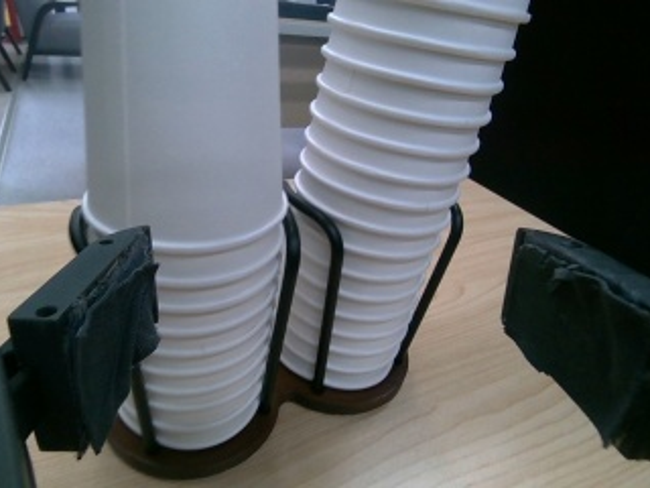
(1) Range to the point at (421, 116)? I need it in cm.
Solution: Approx. 19.0 centimetres
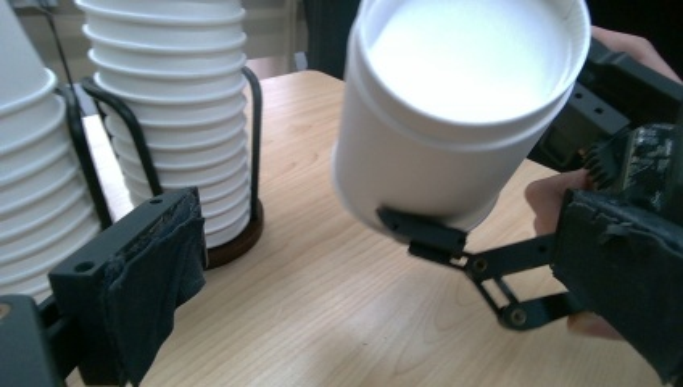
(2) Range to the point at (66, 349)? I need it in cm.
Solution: Approx. 5.6 centimetres
